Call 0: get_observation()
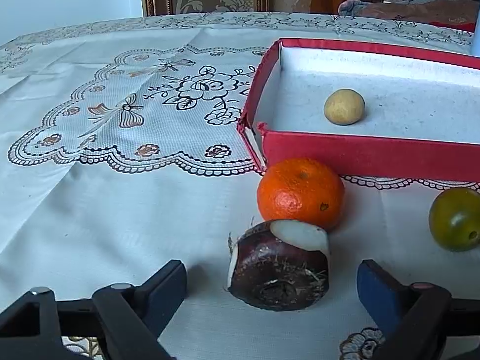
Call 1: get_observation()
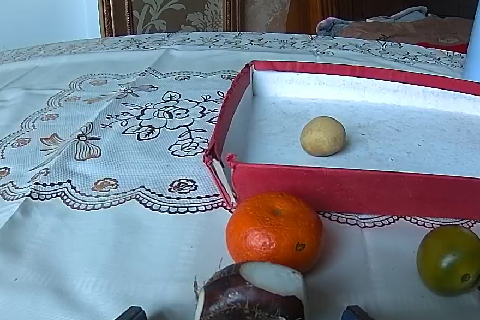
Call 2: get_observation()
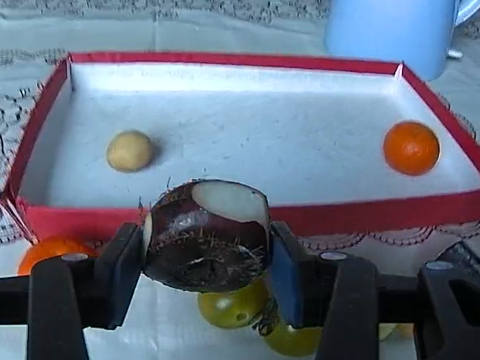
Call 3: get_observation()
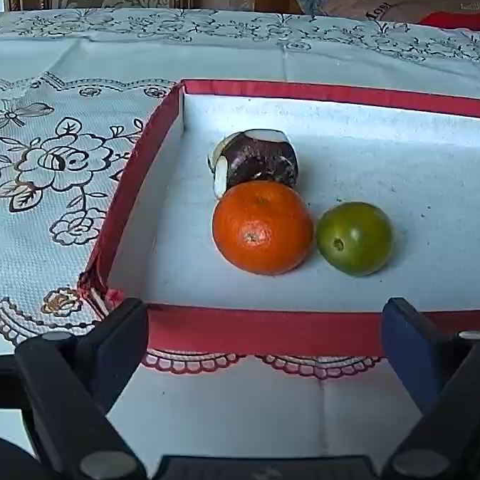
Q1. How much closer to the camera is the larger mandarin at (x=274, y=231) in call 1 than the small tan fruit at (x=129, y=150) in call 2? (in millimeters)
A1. 145

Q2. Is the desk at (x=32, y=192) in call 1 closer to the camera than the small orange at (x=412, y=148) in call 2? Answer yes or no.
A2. yes

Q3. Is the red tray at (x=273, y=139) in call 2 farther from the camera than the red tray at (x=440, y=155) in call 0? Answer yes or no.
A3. yes

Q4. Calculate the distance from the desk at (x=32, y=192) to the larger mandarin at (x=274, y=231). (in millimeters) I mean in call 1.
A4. 167

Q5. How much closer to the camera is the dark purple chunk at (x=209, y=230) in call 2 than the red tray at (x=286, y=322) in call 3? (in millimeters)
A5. 49

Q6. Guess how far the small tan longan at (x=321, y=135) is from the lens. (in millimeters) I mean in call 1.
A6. 269

